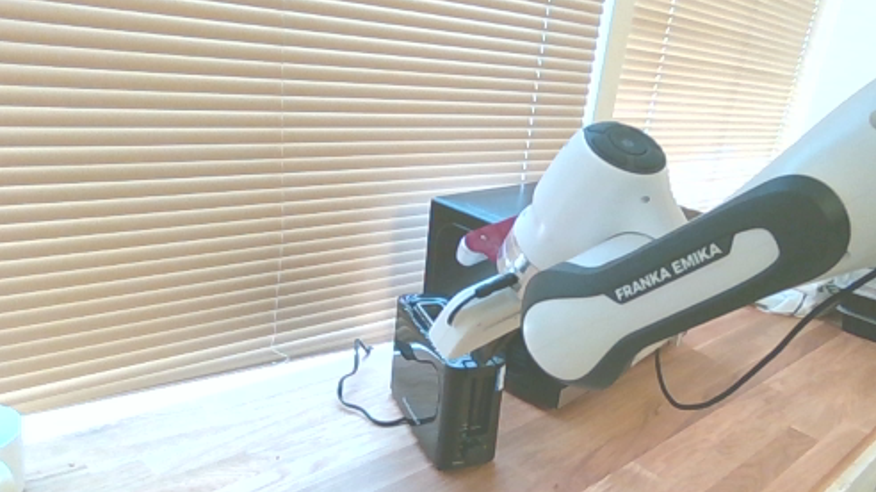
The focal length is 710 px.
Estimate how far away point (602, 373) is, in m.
0.51
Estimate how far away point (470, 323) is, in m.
0.64
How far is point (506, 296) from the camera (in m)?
0.66
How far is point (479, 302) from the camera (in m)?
0.64
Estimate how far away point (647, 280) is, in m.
0.46
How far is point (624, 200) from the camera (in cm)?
55.2
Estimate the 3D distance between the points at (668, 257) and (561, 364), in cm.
12.0
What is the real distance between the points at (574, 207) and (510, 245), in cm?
9.6
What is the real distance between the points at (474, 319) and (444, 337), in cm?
4.3
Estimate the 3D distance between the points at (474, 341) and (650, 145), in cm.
24.7
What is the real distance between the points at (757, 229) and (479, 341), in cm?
34.5
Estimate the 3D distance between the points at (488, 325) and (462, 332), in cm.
3.9
